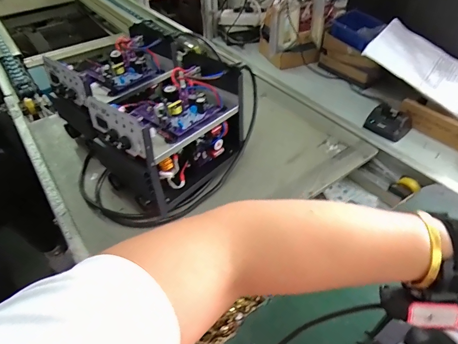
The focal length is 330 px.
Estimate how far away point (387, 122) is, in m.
0.72
